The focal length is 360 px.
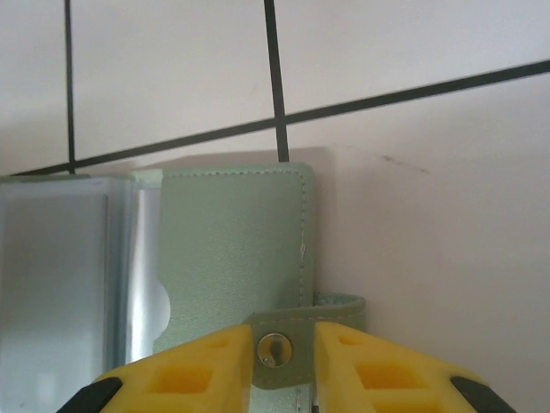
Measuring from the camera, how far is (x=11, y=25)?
0.18 meters

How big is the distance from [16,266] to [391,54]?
0.567 feet

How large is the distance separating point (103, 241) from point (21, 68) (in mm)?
107

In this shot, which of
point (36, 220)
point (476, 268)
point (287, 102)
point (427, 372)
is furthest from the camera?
point (36, 220)

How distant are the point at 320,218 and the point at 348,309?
3.2cm

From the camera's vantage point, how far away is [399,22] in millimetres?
118

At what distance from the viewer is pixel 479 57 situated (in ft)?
0.36

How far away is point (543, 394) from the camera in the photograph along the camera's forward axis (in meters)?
0.10

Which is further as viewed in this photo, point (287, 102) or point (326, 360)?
point (287, 102)

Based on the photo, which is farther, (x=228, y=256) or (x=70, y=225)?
(x=70, y=225)

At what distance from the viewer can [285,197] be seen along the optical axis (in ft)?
0.39

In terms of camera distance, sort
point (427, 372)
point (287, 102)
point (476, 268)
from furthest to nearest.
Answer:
1. point (287, 102)
2. point (476, 268)
3. point (427, 372)

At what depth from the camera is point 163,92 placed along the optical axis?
0.480 feet

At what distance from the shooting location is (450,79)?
0.365 feet

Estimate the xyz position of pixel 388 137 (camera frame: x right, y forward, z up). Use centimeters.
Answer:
(3.7, 11.6, 2.2)

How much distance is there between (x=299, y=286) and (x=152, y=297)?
0.06 metres

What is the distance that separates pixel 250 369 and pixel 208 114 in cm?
9.3

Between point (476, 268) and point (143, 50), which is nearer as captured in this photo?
point (476, 268)

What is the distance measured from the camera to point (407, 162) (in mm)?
113

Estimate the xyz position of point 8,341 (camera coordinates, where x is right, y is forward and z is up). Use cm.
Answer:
(-11.6, 15.2, -5.9)

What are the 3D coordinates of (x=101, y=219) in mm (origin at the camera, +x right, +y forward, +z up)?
(-69, 140, -5)

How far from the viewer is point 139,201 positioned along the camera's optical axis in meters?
0.14
